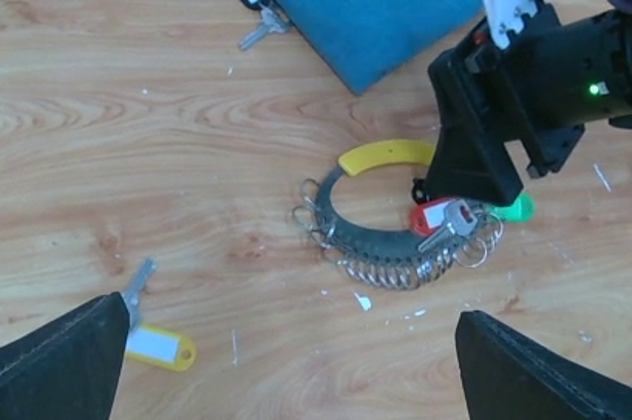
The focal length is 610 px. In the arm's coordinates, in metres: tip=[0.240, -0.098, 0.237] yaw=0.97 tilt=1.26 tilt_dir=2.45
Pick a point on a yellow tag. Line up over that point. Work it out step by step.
Yellow tag: pixel (155, 346)
Going straight down, the gripper lands at: (188, 408)
Gap right in the picture ≈ -0.023 m
Gap up in the picture ≈ 0.035 m
Picture right, in the arm's axes = (cos(yaw), sin(yaw)) = (cos(0.97), sin(0.97)) = (0.565, 0.825)
Picture up, in the arm's axes = (-sin(yaw), cos(yaw)) = (-0.825, 0.565)
Move = gap right × picture right + gap up × picture up = -0.023 × (0.565, 0.825) + 0.035 × (-0.825, 0.565) = (-0.042, 0.001) m
Target = tip + move = (0.240, -0.098) + (-0.042, 0.001) = (0.198, -0.097) m
Distance to move = √((-0.042)² + 0.001²) = 0.042 m
Lined up to begin with (within 0.02 m)? 0.042 ≥ 0.02, so no
